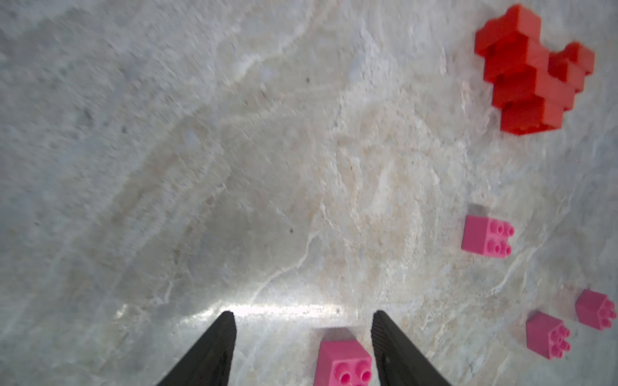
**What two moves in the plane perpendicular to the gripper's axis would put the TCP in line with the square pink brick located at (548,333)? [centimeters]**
Right: 26.3 centimeters / down: 13.9 centimeters

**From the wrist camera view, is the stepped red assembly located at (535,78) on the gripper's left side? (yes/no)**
No

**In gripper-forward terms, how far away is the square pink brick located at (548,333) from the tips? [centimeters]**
8.3 centimeters

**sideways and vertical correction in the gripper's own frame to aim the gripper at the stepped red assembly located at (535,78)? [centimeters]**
Right: 19.3 centimeters / up: 8.9 centimeters

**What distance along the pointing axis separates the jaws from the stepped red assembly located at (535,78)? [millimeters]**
140 millimeters

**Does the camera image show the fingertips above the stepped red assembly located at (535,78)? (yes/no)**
No

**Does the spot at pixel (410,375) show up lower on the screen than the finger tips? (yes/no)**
Yes

